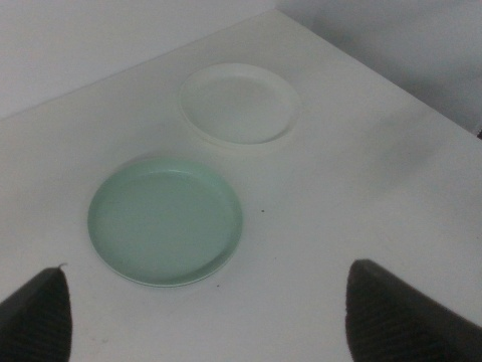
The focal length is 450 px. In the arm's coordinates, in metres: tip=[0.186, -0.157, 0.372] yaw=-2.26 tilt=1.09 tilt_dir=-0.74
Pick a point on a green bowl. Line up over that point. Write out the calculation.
Green bowl: pixel (164, 221)
Going straight down, the gripper lands: below the picture
Error right in the picture ≈ -0.013 m
Error up in the picture ≈ 0.270 m
Picture right, in the arm's axes = (cos(yaw), sin(yaw)) = (cos(-2.26), sin(-2.26)) = (-0.636, -0.772)
Picture up, in the arm's axes = (-sin(yaw), cos(yaw)) = (0.772, -0.636)
Move = error right · picture right + error up · picture up = -0.013 · (-0.636, -0.772) + 0.270 · (0.772, -0.636) = (0.217, -0.162) m
Goal = tip + move = (0.186, -0.157) + (0.217, -0.162) = (0.403, -0.319) m
Length of the move = √(0.217² + (-0.162)²) = 0.271 m
Already lined up (within 0.02 m)? 0.271 ≥ 0.02, so no
